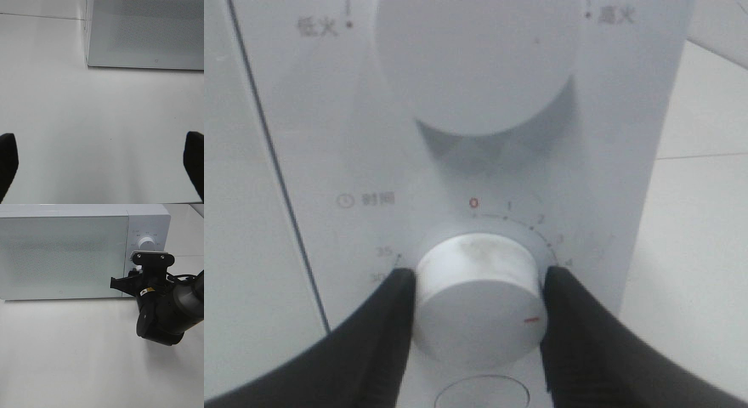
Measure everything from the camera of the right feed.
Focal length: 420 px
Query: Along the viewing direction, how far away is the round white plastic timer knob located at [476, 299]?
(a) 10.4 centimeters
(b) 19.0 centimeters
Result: (a)
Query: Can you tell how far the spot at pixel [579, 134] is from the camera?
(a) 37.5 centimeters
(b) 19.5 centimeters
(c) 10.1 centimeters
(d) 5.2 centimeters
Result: (c)
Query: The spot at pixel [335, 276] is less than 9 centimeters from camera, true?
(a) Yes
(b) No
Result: (b)
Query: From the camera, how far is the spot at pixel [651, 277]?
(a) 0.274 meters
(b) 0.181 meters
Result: (a)
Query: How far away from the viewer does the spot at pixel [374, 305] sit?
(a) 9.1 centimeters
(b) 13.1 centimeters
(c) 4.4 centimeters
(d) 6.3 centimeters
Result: (a)
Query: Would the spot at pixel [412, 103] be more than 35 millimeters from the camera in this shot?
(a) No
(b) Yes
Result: (b)
